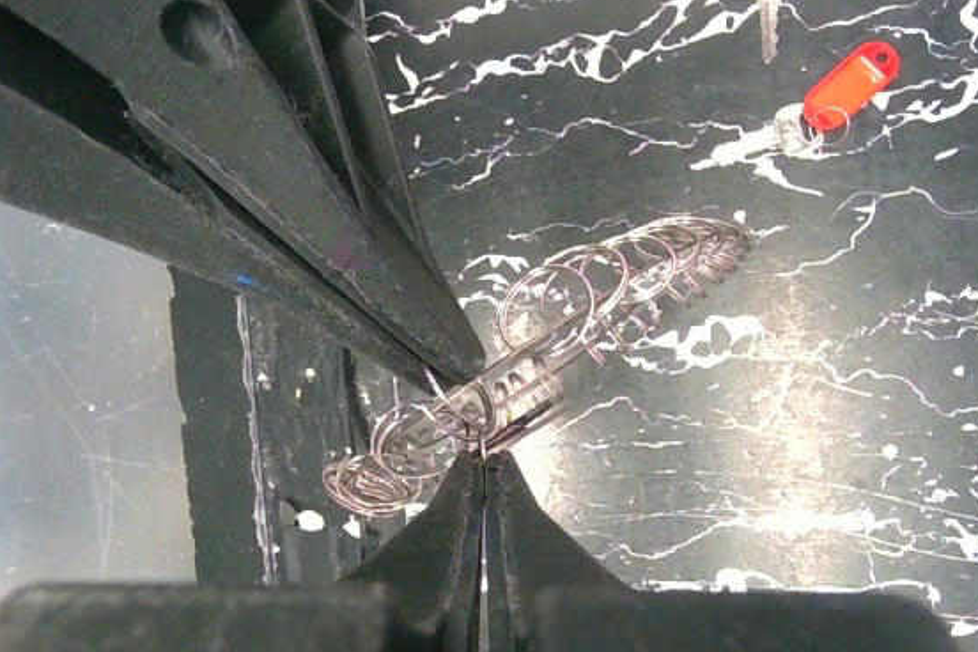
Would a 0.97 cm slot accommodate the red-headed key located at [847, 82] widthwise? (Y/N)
N.

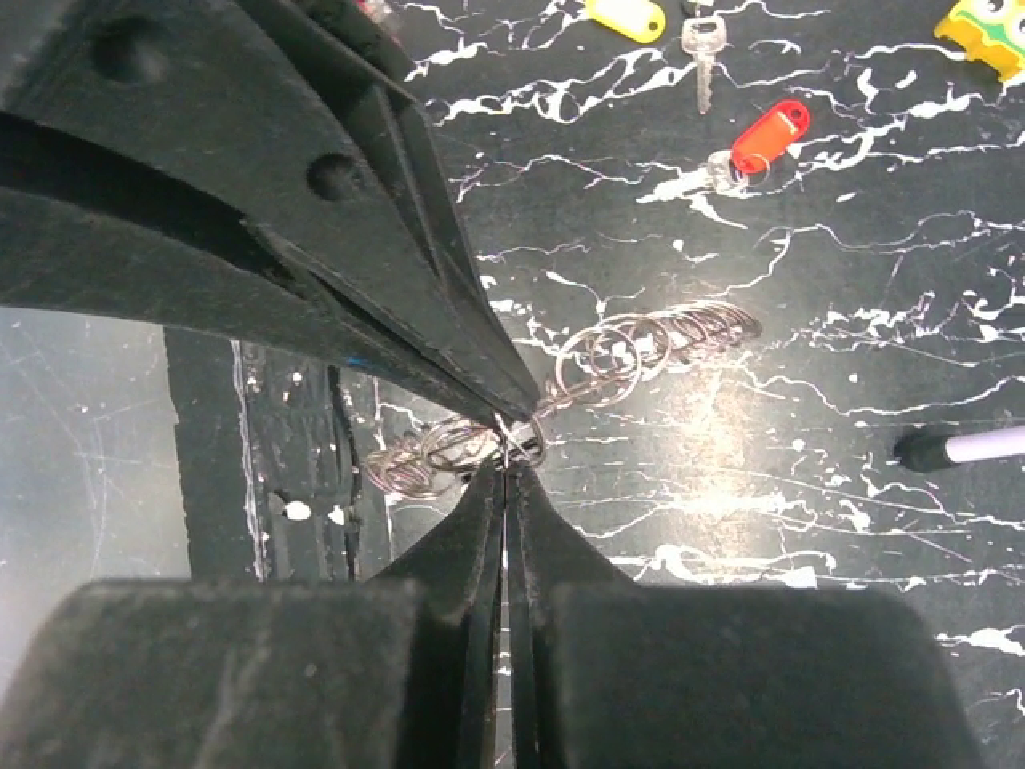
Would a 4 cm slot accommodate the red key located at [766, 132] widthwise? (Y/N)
Y.

